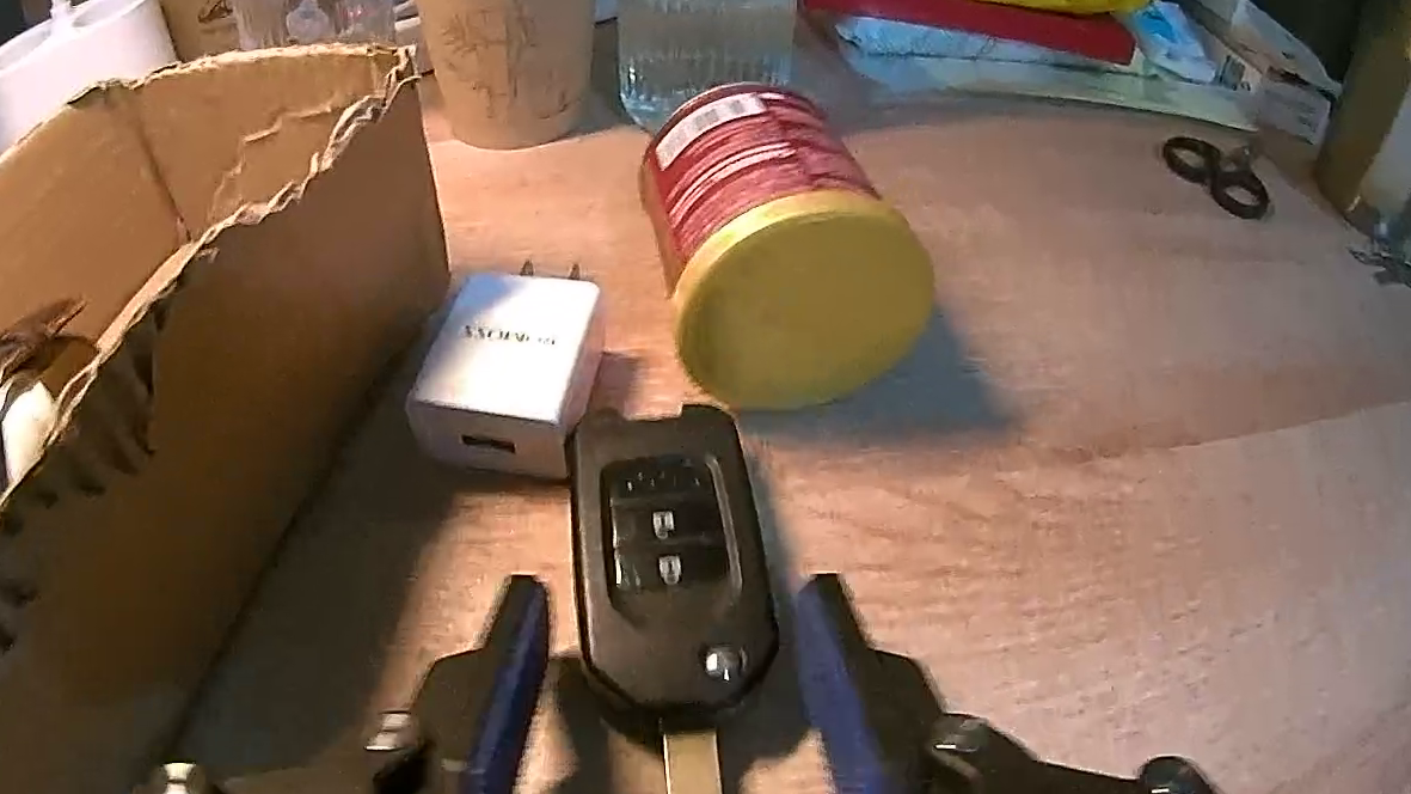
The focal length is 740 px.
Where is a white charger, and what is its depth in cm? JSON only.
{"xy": [507, 376], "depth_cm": 14.7}
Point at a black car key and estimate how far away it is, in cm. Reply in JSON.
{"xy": [667, 537], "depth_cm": 12.2}
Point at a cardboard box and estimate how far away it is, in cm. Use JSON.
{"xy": [241, 224], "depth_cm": 10.1}
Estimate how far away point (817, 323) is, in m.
0.150
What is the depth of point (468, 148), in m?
0.248
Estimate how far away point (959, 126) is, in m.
0.268
